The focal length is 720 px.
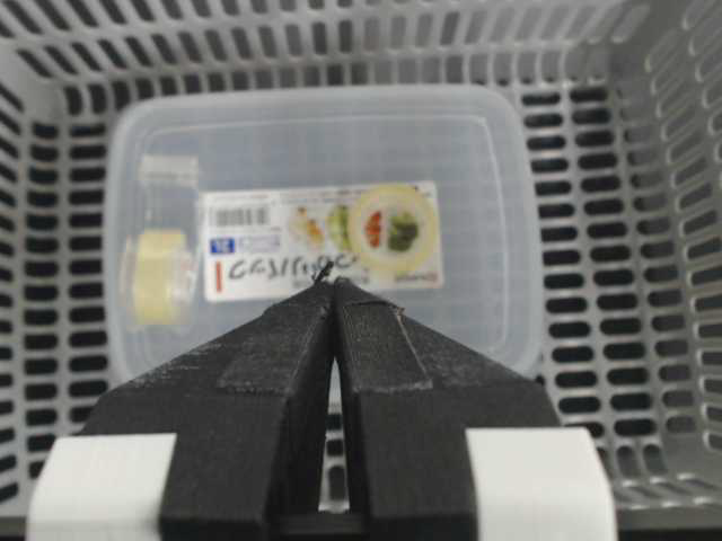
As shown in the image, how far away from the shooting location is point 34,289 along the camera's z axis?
423 millimetres

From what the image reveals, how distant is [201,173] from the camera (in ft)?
1.177

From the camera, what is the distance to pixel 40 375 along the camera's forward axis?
1.348 ft

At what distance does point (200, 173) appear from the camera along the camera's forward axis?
1.188ft

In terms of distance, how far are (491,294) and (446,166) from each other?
68 millimetres

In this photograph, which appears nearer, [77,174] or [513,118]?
[513,118]

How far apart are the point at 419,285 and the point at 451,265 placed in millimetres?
19

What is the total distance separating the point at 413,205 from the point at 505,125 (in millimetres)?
63

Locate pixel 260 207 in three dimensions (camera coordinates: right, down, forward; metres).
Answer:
(-0.043, -0.029, 0.355)

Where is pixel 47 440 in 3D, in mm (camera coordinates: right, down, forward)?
(-170, 99, 406)

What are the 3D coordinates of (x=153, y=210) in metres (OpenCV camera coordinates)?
(-0.089, -0.026, 0.328)

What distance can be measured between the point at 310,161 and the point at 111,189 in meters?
0.099

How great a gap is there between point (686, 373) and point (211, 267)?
0.879 ft

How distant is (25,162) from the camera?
0.429m

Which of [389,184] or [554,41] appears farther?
[554,41]

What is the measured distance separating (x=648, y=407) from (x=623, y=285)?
0.234 ft

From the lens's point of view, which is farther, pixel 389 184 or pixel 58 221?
pixel 58 221

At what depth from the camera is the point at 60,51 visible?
420 millimetres

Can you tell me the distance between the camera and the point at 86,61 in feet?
1.424

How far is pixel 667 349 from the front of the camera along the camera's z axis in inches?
16.25

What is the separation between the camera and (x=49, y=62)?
0.426 meters
